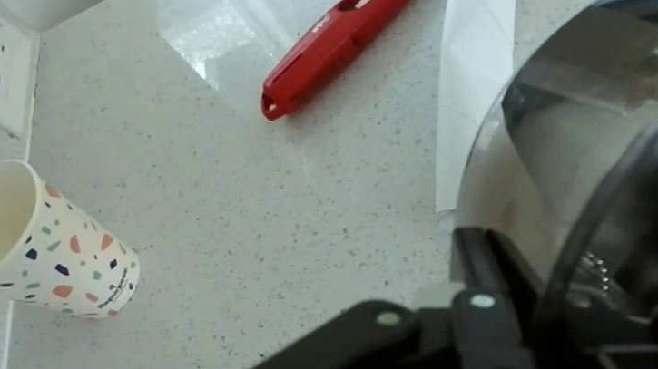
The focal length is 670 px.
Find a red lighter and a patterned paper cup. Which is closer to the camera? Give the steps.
Red lighter: pixel (340, 44), depth ≈ 49.0 cm
Patterned paper cup: pixel (77, 253), depth ≈ 44.3 cm
Compare the depths: 44.3 < 49.0
Closer: patterned paper cup
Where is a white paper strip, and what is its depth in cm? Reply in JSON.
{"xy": [482, 26], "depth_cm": 42.3}
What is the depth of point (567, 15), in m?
0.449
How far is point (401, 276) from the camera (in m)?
0.414
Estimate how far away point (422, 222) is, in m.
0.423
